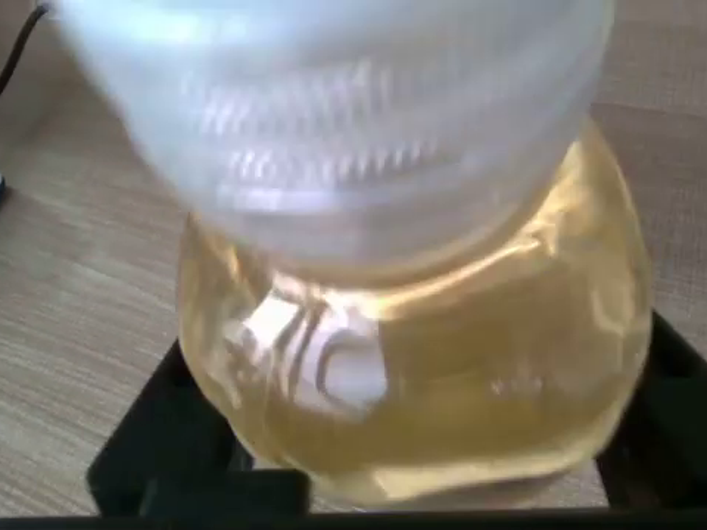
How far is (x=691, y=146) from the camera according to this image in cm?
23.2

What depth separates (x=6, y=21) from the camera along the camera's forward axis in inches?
14.70

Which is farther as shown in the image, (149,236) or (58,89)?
(58,89)

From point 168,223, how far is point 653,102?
0.26m

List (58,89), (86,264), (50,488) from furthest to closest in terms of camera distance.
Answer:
(58,89) → (86,264) → (50,488)

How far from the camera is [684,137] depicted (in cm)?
23.5

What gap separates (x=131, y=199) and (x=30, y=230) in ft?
0.20

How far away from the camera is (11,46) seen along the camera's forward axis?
14.24 inches

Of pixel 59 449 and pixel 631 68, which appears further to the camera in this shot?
pixel 631 68

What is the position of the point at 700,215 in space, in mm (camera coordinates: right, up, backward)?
(158, 22, -213)

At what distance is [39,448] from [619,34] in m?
0.36

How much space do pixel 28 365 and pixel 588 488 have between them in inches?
9.64

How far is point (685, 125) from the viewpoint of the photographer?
23.8cm

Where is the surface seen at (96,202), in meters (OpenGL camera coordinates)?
(-0.144, 0.035, -0.273)

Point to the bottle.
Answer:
(410,339)

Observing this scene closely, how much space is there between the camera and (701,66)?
255 millimetres

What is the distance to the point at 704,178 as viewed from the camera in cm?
22.2

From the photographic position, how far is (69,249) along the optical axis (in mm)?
260
